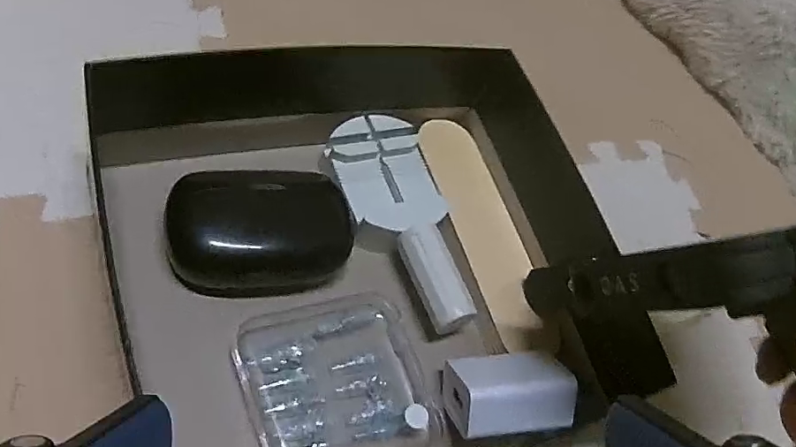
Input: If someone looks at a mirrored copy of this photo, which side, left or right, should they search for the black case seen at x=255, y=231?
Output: Right.
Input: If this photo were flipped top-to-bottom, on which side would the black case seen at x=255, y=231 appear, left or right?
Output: Left.
